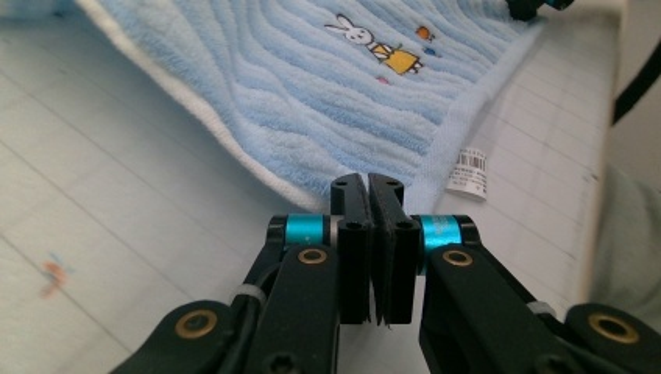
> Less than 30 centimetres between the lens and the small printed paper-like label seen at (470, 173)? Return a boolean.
true
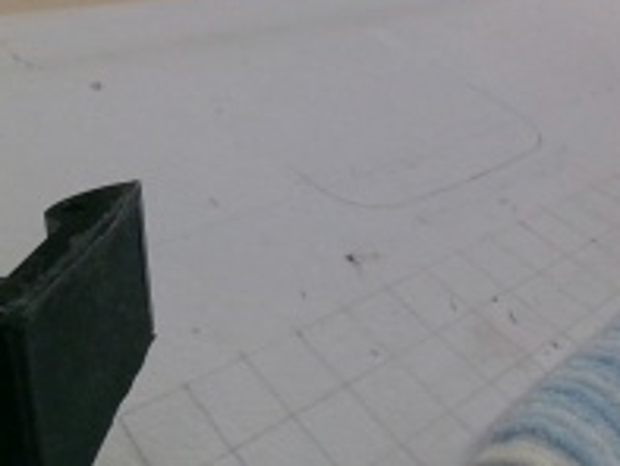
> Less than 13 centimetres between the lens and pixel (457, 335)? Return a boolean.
false
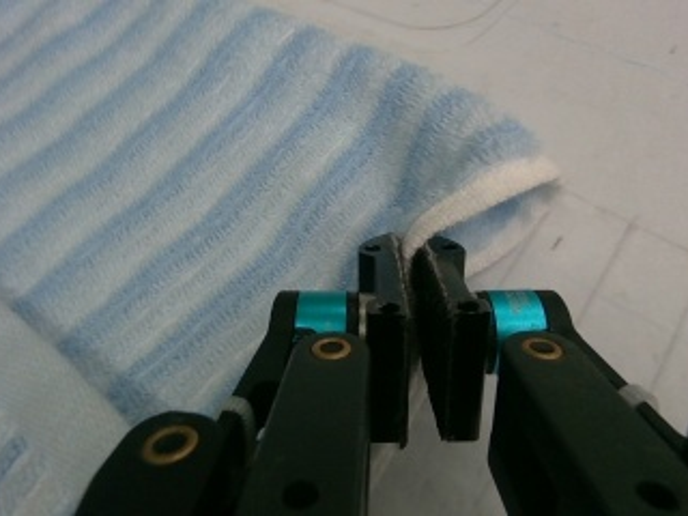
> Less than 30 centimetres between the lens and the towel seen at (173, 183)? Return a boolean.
true
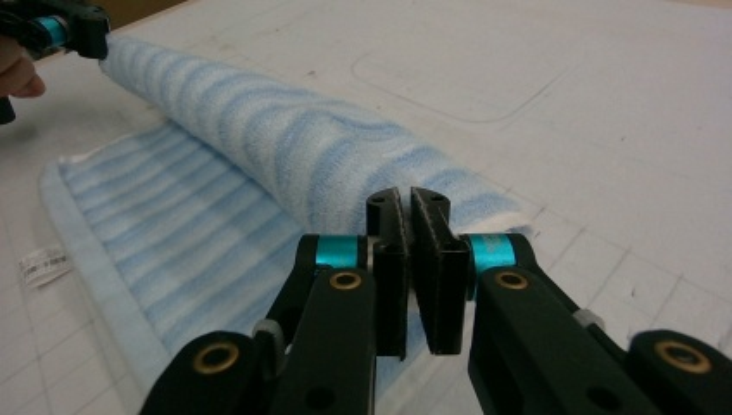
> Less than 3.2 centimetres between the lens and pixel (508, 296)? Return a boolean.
false
